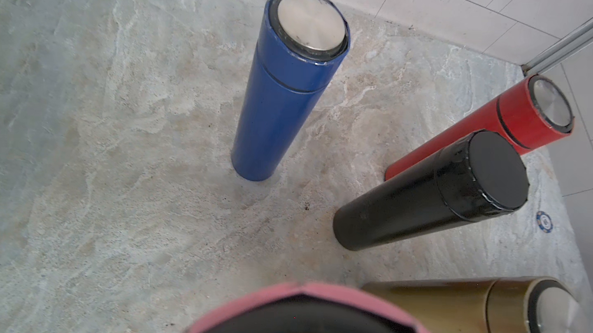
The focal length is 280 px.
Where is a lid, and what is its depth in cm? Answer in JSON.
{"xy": [550, 101], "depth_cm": 26.4}
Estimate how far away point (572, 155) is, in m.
0.620
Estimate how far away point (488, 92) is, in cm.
61.1
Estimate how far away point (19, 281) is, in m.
0.268
